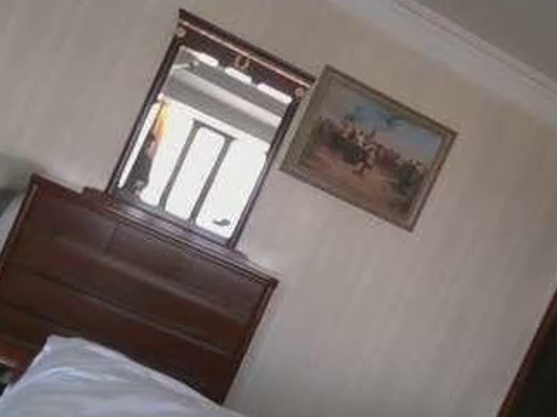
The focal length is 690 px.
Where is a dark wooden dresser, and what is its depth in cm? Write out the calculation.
Location: (98, 270)
Opposite edges: (7, 243), (247, 345)
Size in pixels = √((247 - 7)² + (345 - 243)²) = 261 px
Physical size ≈ 108.3 cm
Distance = focal length × physical size / size in pixels = 690 × 108.3 / 261 = 286.3 cm
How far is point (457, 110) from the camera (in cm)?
359.5
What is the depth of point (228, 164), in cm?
335.5
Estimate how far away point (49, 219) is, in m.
2.85
